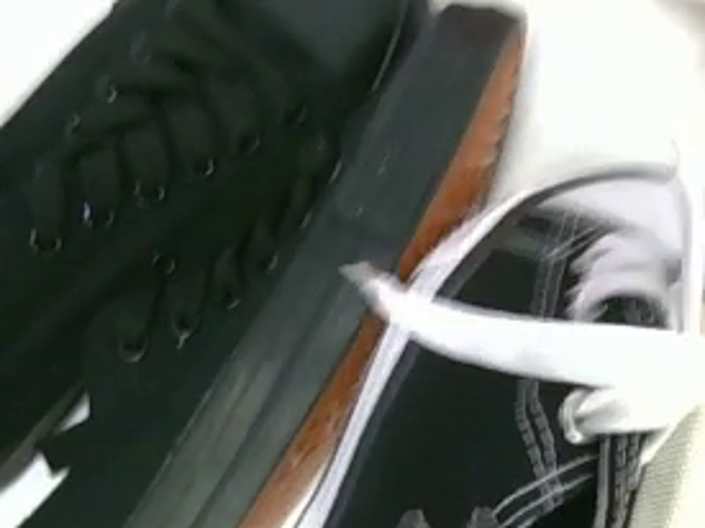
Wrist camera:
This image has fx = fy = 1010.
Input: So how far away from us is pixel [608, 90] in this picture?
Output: Around 35.9 centimeters.
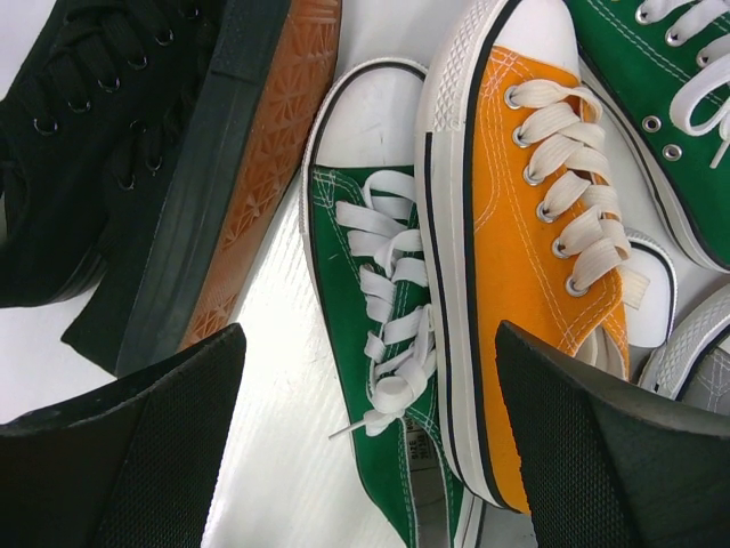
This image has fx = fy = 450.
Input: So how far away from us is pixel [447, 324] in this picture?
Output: Around 20.2 centimeters.
